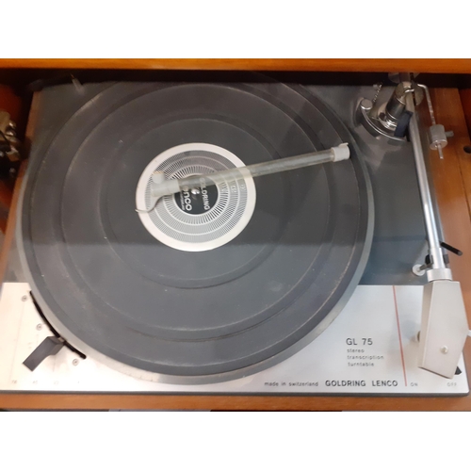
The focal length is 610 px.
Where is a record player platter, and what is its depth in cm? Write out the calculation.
Pixel: (200, 236)
Edge pixels: (19, 228), (372, 225)
Size in the image = sqrt((372 - 19)**2 + (228 - 225)**2) = 353 px
True size ~ 31.0 cm
Depth = focal length * true size / size in the image = 610 * 31.0 / 353 = 53.6 cm
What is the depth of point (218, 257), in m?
0.527
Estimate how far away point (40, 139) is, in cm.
57.2
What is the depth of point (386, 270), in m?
0.537
